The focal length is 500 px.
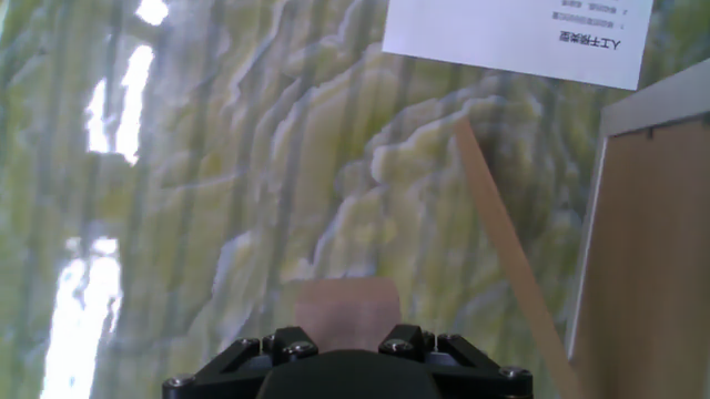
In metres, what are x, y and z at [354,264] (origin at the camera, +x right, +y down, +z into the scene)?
(-0.003, 0.052, 0.373)

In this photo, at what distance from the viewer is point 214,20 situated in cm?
36.7

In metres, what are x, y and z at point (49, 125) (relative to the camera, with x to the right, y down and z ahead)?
(-0.226, -0.051, 0.369)

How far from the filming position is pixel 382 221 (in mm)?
372

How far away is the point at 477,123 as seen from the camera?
0.369m

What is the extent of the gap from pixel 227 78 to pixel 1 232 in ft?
0.666

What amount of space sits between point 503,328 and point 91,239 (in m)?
0.312

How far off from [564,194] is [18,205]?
402 millimetres

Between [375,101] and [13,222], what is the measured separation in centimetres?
28.1

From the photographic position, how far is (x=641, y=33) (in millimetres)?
367

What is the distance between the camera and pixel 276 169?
370 millimetres

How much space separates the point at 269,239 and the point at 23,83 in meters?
0.212

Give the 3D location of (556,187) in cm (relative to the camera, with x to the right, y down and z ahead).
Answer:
(14.6, -0.5, 37.1)

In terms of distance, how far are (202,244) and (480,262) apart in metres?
0.207

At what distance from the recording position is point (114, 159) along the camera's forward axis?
0.370 meters

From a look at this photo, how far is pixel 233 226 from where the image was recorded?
372mm

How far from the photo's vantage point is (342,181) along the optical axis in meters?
0.371

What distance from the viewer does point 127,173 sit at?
370 millimetres
